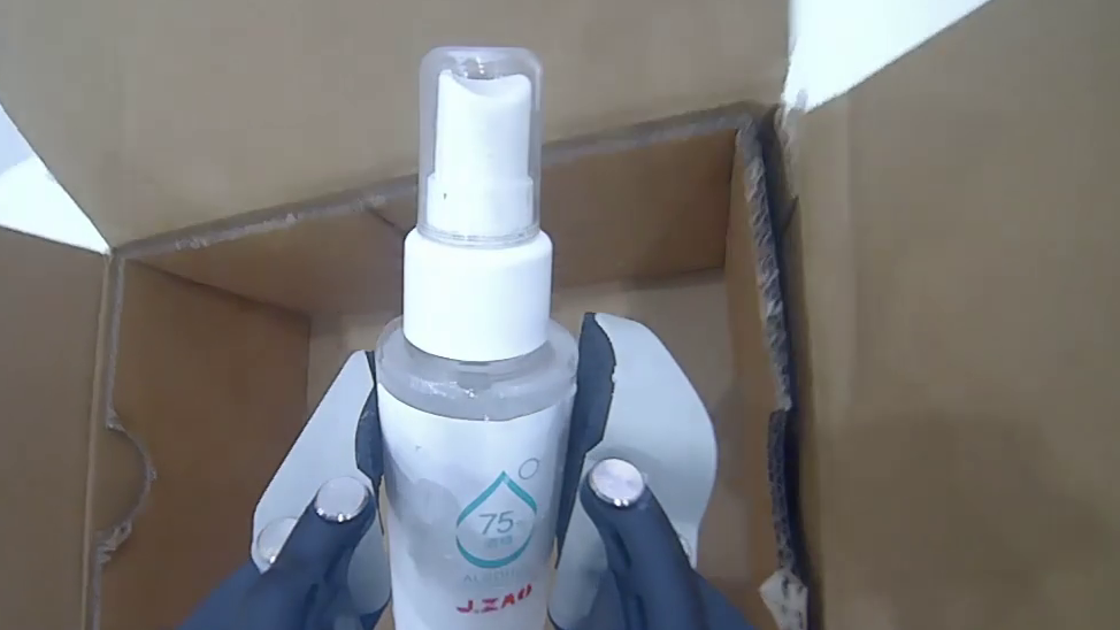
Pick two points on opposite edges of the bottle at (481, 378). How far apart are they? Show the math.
True span ≈ 3.8 cm
Endpoints: (377, 378), (574, 378)
Span in pixels = 574 − 377 = 197 px
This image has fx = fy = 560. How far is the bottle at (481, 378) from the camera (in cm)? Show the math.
Depth = focal length × true span ÷ span in pixels = 560 × 3.8 ÷ 197 = 10.8 cm
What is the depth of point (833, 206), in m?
0.146
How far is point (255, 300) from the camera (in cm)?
35.6
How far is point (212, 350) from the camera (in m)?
0.336
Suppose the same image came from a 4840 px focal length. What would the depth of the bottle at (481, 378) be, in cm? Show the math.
Depth = focal length × true span ÷ span in pixels = 4840 × 3.8 ÷ 197 = 93.4 cm
